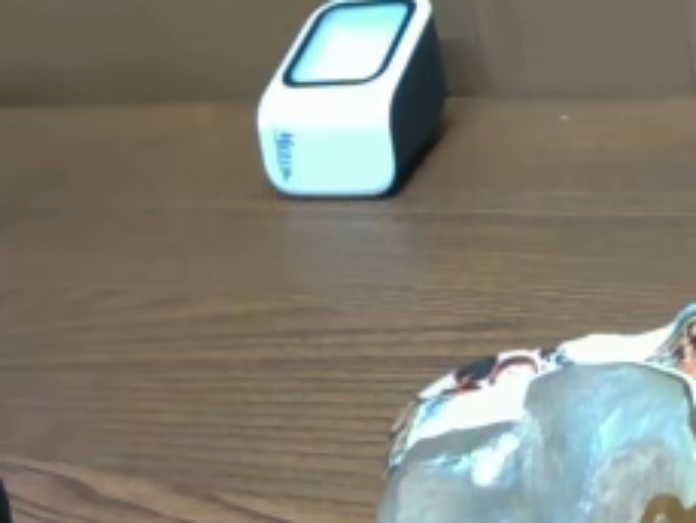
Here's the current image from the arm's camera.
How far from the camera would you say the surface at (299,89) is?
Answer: About 0.597 m.
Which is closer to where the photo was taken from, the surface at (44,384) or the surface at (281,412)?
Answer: The surface at (281,412).
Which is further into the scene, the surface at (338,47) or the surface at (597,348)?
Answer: The surface at (338,47).
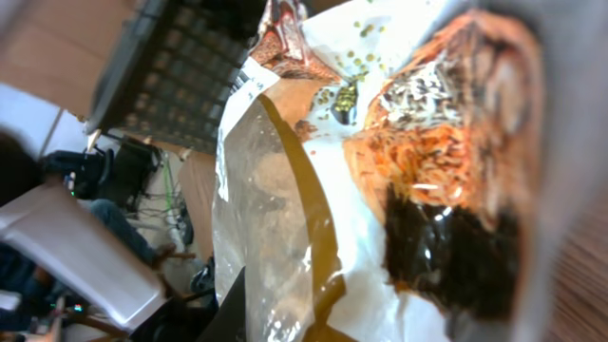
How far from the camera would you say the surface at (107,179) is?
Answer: About 3.677 m.
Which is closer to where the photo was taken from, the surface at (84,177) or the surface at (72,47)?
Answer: The surface at (72,47).
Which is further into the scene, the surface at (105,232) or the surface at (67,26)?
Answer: The surface at (67,26).
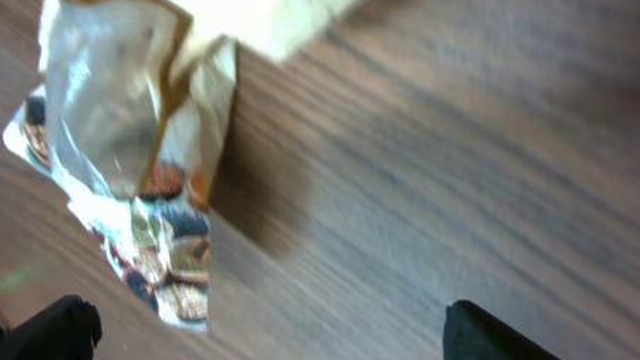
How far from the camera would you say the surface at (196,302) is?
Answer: About 0.166 m.
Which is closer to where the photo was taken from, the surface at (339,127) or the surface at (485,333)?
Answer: The surface at (485,333).
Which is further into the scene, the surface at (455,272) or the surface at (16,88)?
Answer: The surface at (16,88).
